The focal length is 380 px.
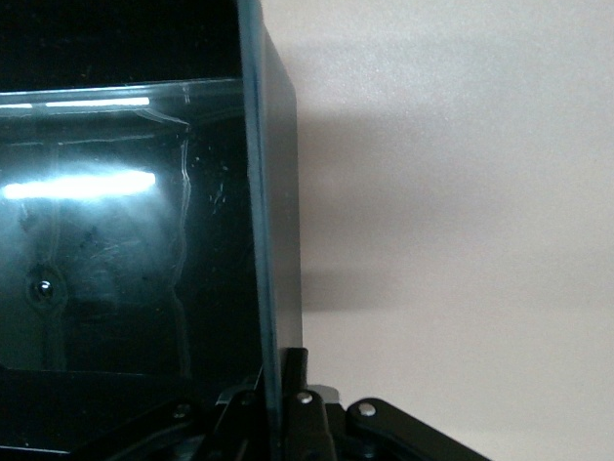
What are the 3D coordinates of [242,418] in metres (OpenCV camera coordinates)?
(-0.018, 0.053, 0.107)

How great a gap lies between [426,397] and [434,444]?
0.186 metres

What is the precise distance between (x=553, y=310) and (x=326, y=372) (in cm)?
15.2

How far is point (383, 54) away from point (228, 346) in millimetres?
185

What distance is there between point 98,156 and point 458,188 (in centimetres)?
20.2

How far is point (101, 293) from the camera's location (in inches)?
8.97

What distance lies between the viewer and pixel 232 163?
201mm

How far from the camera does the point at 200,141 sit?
7.82 inches

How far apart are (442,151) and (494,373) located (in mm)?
153

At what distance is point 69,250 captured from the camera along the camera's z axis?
0.225m

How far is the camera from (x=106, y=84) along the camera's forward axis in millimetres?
192

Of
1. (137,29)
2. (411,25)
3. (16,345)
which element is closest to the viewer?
(137,29)

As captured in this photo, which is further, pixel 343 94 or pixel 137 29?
pixel 343 94

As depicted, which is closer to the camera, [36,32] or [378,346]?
[36,32]

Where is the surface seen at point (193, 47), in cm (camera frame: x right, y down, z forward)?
(-4.4, -7.1, 14.6)

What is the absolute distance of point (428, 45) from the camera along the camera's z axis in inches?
7.68

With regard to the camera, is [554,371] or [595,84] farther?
[554,371]

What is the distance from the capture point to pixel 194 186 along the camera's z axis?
20.6 centimetres

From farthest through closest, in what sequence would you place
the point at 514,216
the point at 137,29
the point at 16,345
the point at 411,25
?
the point at 16,345 > the point at 514,216 > the point at 411,25 > the point at 137,29

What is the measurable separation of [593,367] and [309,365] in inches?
7.34

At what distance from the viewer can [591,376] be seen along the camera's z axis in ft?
0.802

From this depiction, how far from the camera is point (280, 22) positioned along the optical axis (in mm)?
198

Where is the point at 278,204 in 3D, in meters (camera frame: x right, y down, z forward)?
(-0.008, -0.007, 0.110)
